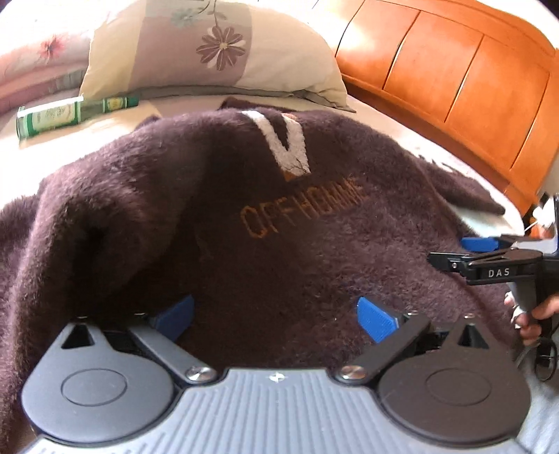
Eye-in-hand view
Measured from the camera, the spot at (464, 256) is 19 cm away.
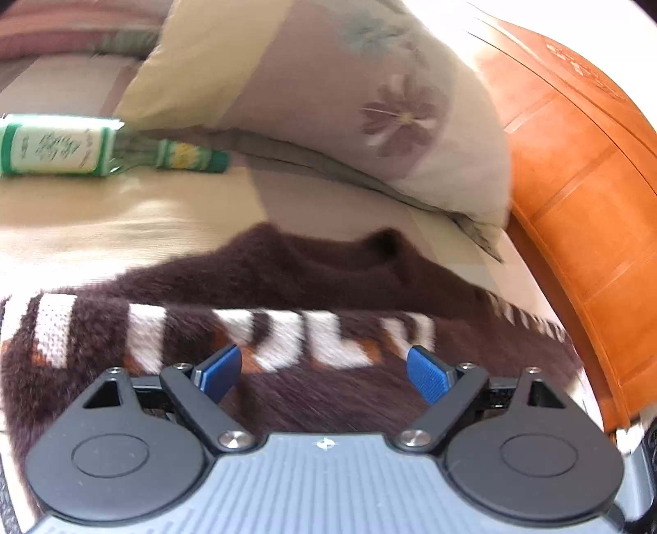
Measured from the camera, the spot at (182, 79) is 21 cm away.
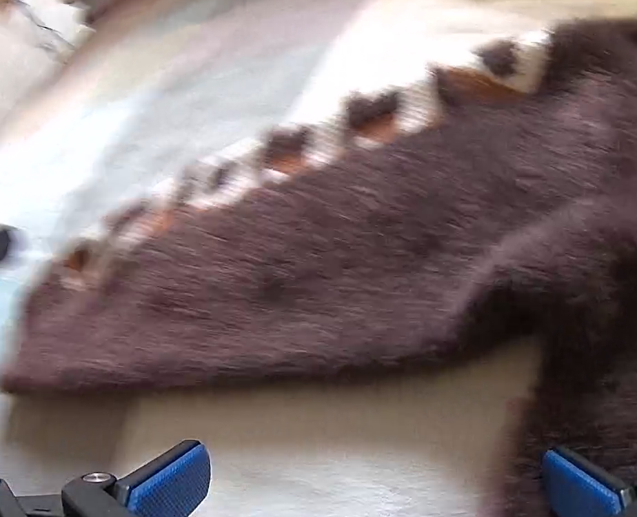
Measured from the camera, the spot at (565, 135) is 17 cm away.
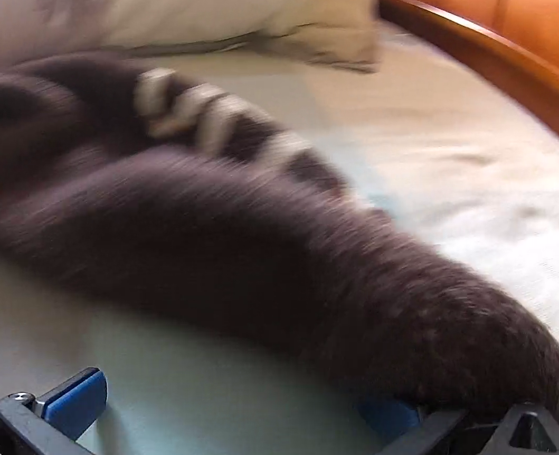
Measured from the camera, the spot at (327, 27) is 46 cm away.
